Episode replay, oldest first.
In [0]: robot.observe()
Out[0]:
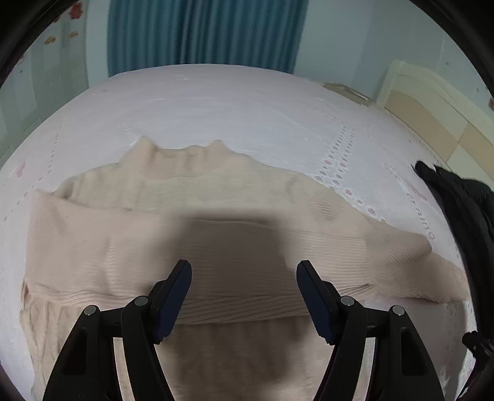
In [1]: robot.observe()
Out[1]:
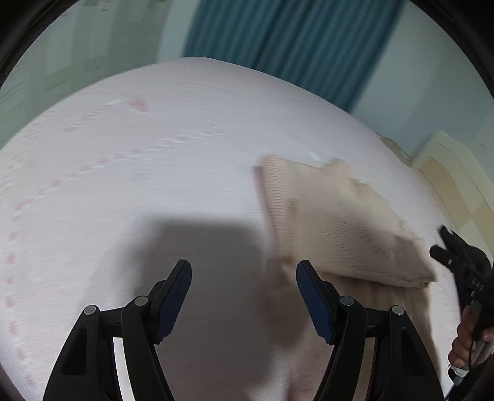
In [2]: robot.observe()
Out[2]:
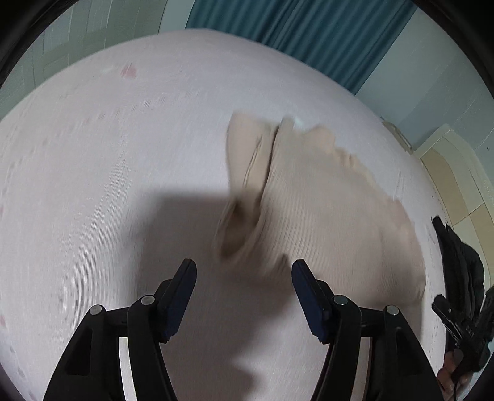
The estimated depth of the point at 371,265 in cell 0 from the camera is 20 centimetres.
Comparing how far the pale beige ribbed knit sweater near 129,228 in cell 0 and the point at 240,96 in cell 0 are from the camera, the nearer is the pale beige ribbed knit sweater near 129,228 in cell 0.
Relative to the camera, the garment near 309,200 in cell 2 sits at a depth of 20 centimetres.
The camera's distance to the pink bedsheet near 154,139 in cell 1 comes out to 24 centimetres.
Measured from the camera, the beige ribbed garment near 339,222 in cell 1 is 23 centimetres away.
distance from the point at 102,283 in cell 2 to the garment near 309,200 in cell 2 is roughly 21 centimetres
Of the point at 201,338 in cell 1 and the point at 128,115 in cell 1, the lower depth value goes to the point at 201,338 in cell 1.
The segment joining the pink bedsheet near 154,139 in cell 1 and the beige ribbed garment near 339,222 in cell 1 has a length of 29 centimetres.
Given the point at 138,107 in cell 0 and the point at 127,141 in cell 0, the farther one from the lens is the point at 138,107 in cell 0.
